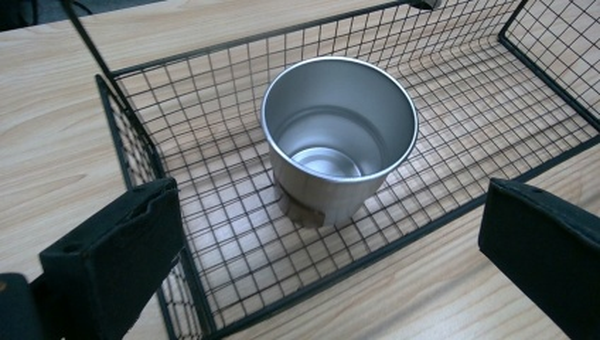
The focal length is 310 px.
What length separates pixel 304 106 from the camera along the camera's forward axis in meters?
0.20

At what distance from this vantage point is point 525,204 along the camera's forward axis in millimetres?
68

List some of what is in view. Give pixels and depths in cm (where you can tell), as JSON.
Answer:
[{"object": "wire basket", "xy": [497, 115]}, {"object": "steel cup", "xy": [340, 138], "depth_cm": 22.0}]

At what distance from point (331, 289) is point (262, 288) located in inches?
1.72

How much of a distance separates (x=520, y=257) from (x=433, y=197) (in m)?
0.17

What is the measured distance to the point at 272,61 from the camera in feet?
0.94

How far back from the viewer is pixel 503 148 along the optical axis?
0.839 ft

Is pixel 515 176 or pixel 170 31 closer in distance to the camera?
pixel 515 176

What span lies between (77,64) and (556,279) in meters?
0.34

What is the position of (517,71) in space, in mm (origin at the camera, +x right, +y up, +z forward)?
(216, 98, 304)

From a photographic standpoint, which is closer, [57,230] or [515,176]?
[57,230]

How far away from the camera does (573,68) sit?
312 millimetres

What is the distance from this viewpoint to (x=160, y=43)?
28.6 centimetres

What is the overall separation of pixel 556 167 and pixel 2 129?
43.9 cm

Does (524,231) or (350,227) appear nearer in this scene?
(524,231)

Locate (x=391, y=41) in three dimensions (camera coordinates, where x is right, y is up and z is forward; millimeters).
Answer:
(92, 130, 311)

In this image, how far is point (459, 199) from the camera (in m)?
0.23

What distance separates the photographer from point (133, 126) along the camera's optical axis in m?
0.20
